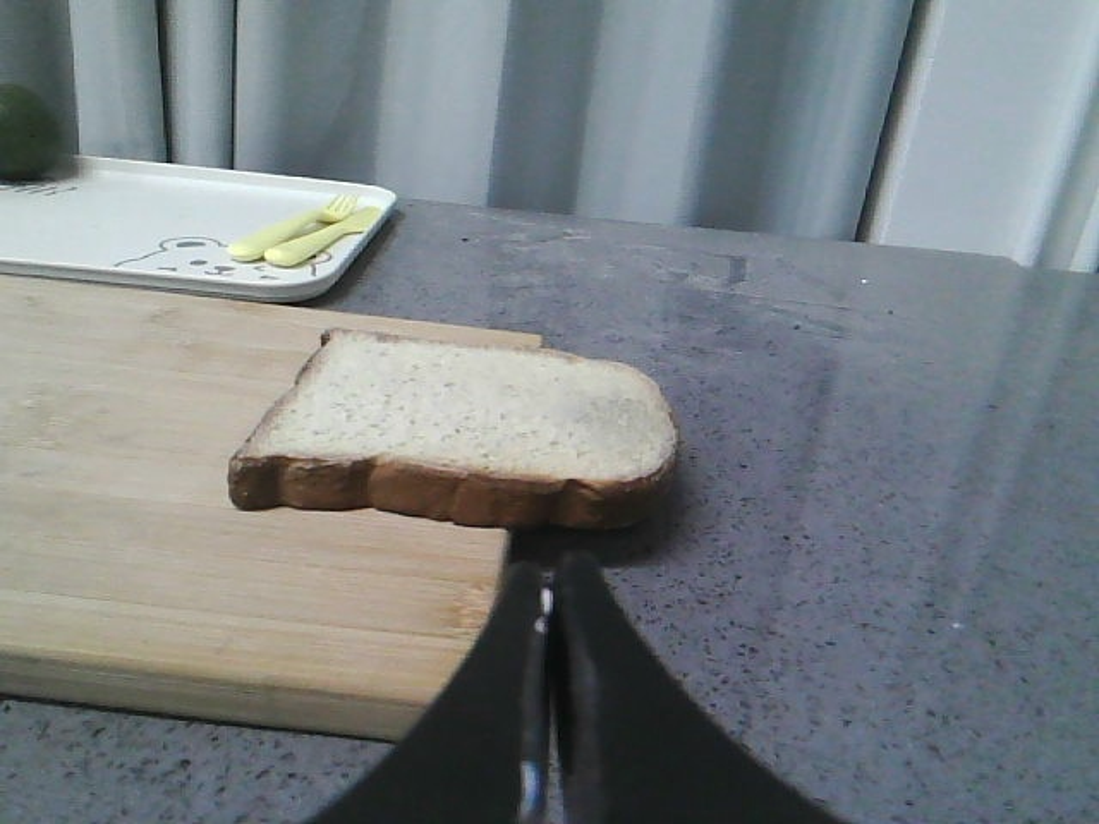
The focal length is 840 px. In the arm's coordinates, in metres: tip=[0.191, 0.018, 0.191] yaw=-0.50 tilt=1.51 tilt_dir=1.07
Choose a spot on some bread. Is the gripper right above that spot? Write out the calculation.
Bread: at (466, 426)
Spot straight below the gripper: below the image
Offset right in the image ≈ -0.028 m
Offset up in the image ≈ 0.160 m
Image right, in the arm's axes = (cos(yaw), sin(yaw)) = (cos(-0.50), sin(-0.50)) = (0.878, -0.479)
Image up, in the arm's axes = (-sin(yaw), cos(yaw)) = (0.479, 0.878)
Move = offset right · image right + offset up · image up = -0.028 · (0.878, -0.479) + 0.160 · (0.479, 0.878) = (0.052, 0.154) m
Target = tip + move = (0.191, 0.018) + (0.052, 0.154) = (0.243, 0.172) m
Length of the move = √(0.052² + 0.154²) = 0.163 m
Lined up (within 0.02 m)? 0.163 ≥ 0.02, so no
